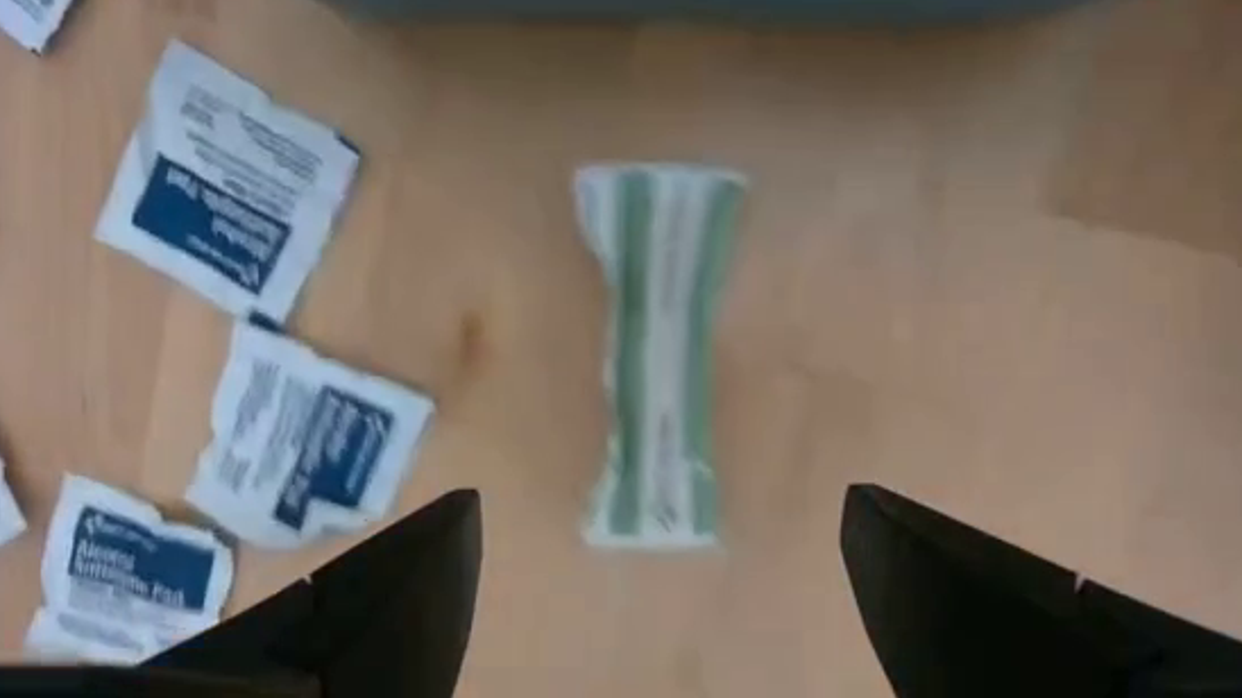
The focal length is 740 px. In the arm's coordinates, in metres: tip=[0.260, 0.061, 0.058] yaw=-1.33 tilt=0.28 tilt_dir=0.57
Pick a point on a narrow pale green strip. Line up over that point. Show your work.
Narrow pale green strip: pixel (658, 350)
Going straight down, the gripper lands at: (659, 446)
Offset right in the picture ≈ -0.001 m
Offset up in the picture ≈ 0.022 m
Picture right, in the arm's axes = (cos(yaw), sin(yaw)) = (cos(-1.33), sin(-1.33)) = (0.238, -0.971)
Picture up, in the arm's axes = (-sin(yaw), cos(yaw)) = (0.971, 0.238)
Move = offset right * picture right + offset up * picture up = -0.001 * (0.238, -0.971) + 0.022 * (0.971, 0.238) = (0.021, 0.006) m
Target = tip + move = (0.260, 0.061) + (0.021, 0.006) = (0.281, 0.067) m
Length of the move = sqrt(0.021^2 + 0.006^2) = 0.022 m
Lined up before the move (within 0.02 m)? 0.022 >= 0.02, so no
